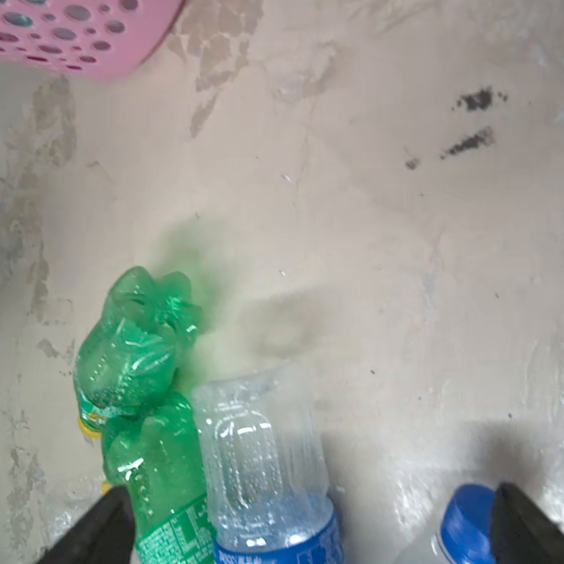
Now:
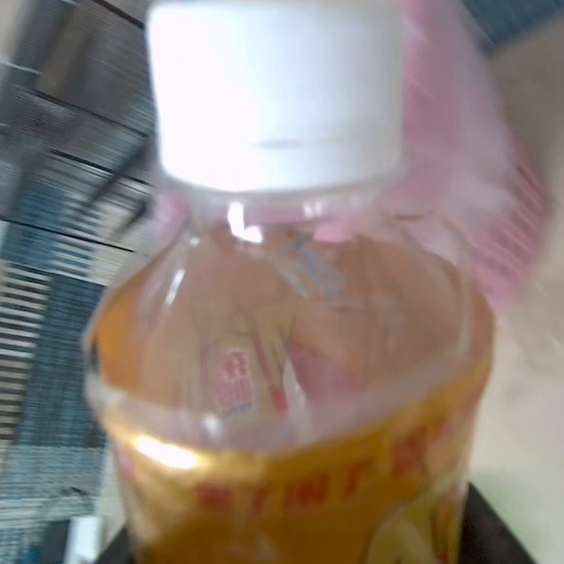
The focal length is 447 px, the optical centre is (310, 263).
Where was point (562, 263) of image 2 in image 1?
out of view
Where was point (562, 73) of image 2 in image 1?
out of view
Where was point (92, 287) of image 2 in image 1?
out of view
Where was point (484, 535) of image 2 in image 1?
on the gripper
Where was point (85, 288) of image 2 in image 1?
out of view
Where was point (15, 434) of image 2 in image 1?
out of view
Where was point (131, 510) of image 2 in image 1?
moved
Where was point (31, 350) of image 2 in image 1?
out of view
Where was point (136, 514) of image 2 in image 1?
moved
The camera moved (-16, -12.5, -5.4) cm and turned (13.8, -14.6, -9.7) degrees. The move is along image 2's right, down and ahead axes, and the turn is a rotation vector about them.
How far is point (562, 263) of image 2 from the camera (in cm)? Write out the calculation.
Same point in image 1: out of view, so can't triangulate
Estimated depth ≈ 38.1 cm
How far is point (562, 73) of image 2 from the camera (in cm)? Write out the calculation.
Same point in image 1: out of view, so can't triangulate
Estimated depth ≈ 42.6 cm
